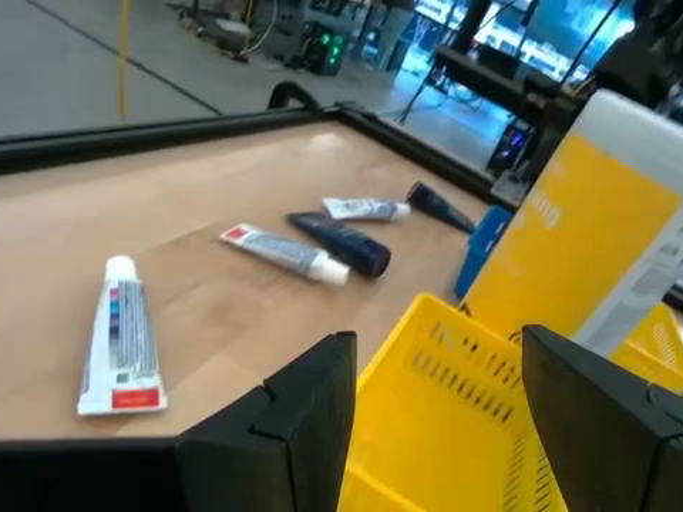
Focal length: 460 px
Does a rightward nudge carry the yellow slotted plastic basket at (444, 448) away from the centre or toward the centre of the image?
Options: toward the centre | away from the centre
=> away from the centre
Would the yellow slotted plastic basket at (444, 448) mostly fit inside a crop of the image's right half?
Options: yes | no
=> yes
